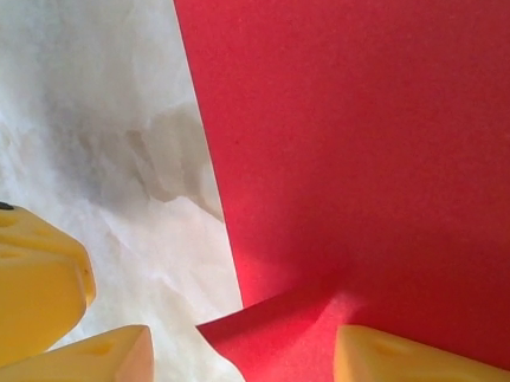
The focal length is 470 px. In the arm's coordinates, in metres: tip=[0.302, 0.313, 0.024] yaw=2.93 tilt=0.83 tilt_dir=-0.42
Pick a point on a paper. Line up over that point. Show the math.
Paper: pixel (398, 60)
Spot straight below the gripper: (257, 340)
Error right in the picture ≈ 0.021 m
Error up in the picture ≈ 0.057 m
Picture right, in the arm's axes = (cos(yaw), sin(yaw)) = (cos(2.93), sin(2.93)) = (-0.978, 0.210)
Picture up, in the arm's axes = (-sin(yaw), cos(yaw)) = (-0.210, -0.978)
Move = error right * picture right + error up * picture up = 0.021 * (-0.978, 0.210) + 0.057 * (-0.210, -0.978) = (-0.033, -0.051) m
Target = tip + move = (0.302, 0.313) + (-0.033, -0.051) = (0.269, 0.262) m
Distance to move = sqrt((-0.033)^2 + (-0.051)^2) = 0.061 m
Already lined up (within 0.02 m)? 0.061 >= 0.02, so no
